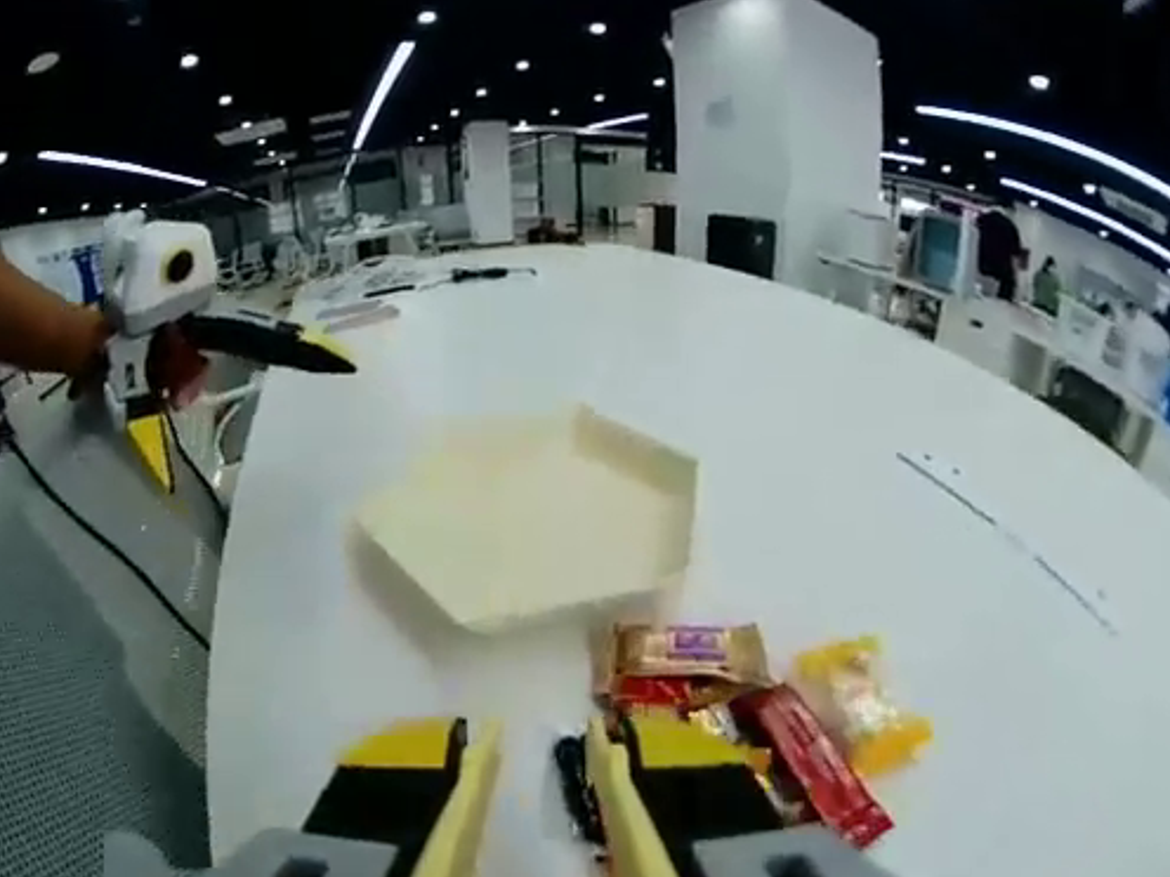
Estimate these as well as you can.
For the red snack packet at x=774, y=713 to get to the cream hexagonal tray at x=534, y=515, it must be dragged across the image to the left.
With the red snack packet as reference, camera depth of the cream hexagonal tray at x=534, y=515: farther.
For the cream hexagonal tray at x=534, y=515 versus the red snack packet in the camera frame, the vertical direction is up.
